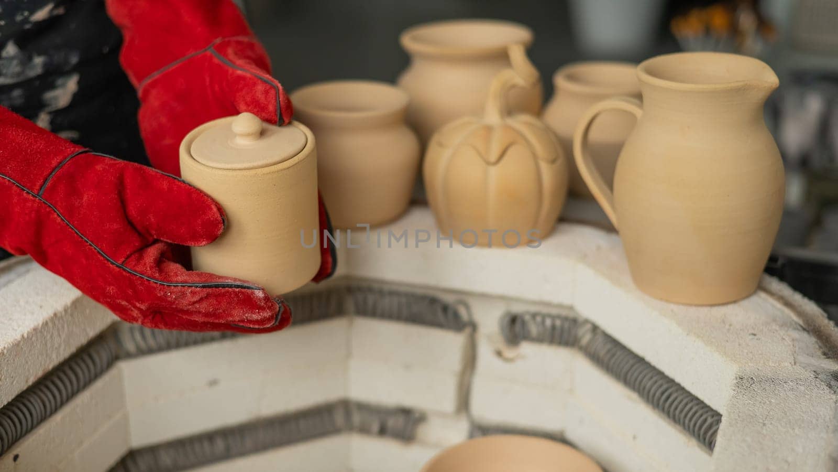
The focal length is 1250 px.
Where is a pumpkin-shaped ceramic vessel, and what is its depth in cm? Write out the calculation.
Location: (498, 171)
Edge pixels: (484, 245), (518, 45)
Span in pixels = √((518 - 484)² + (245 - 45)²) = 203 px
Physical span ≈ 15.9 cm
Depth = focal length · physical span / span in pixels = 1250 · 15.9 / 203 = 97.9 cm
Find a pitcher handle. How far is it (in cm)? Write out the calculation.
Location: (588, 160)
Edge pixels: (605, 100), (615, 227)
Span in pixels = √((615 - 605)² + (227 - 100)²) = 127 px
Physical span ≈ 9.8 cm
Depth = focal length · physical span / span in pixels = 1250 · 9.8 / 127 = 96.5 cm
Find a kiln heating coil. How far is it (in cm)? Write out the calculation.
Location: (618, 367)
Edge pixels: (505, 313), (718, 426)
Span in pixels = √((718 - 505)² + (426 - 313)²) = 241 px
Physical span ≈ 18.5 cm
Depth = focal length · physical span / span in pixels = 1250 · 18.5 / 241 = 96.0 cm
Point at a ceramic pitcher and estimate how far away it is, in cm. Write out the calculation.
Location: (694, 178)
Edge pixels: (694, 304), (699, 52)
Span in pixels = √((699 - 694)² + (304 - 52)²) = 252 px
Physical span ≈ 18.1 cm
Depth = focal length · physical span / span in pixels = 1250 · 18.1 / 252 = 89.8 cm
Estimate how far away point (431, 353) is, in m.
1.04
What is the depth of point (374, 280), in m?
1.05
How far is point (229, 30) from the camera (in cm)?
96.9
